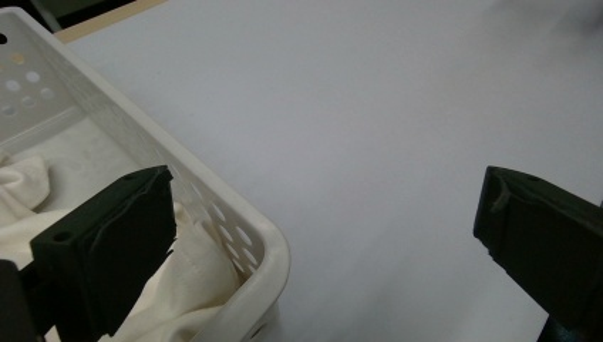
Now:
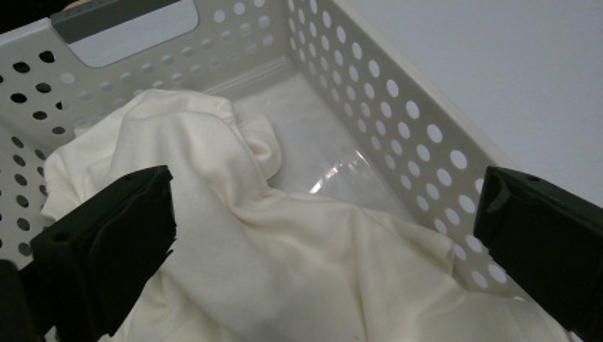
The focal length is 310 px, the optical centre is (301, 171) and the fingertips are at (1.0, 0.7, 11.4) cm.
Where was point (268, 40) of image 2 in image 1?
[46, 94]
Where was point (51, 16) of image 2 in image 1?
out of view
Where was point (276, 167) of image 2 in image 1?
[42, 194]
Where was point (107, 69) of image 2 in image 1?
out of view
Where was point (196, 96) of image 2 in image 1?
out of view
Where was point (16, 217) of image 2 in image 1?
out of view
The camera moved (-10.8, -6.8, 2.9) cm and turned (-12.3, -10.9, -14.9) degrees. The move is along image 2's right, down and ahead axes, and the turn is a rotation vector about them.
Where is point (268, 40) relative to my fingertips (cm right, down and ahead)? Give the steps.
Same point in image 1: (46, 94)
Lens distortion: small
Without the rotation = (46, 94) rotated by (12.3, 10.9, 14.9) degrees = (148, -23)
Parallax in x = 148 - 268 = -120 px
Pixels from centre = 148 - 301 = -153 px
Depth = (focal length * move right - pixels from centre * move ahead) / parallax = (310 * (-10.8) - (-153) * 2.9) / (-120) = (-3348 - (-443.7)) / (-120) = -2904.3 / (-120) = 24.2 cm
Right of the camera = (x - centre x) * depth / focal length = (268 - 301) * 24.2 / 310 = -2.6 cm
Down from the camera = (y - centre y) * depth / focal length = (40 - 171) * 24.2 / 310 = -10.2 cm
From the fingertips = (right, down, depth) - fingertips = (-2.6, -10.2, 24.2) - (1.0, 0.7, 11.4) = (-3.6, -10.9, 12.8) cm
Between the fingers? no
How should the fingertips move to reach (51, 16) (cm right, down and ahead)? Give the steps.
Same point in image 1: out of view, so can't triangulate
Depth ≈ 17.2 cm
Right of the camera ≈ -14.0 cm
Down from the camera ≈ -8.7 cm
From the fingertips = (right, down, depth) - fingertips = (-14.0, -8.7, 17.2) - (1.0, 0.7, 11.4) = (-15.0, -9.4, 5.8) cm
Between the fingers? no
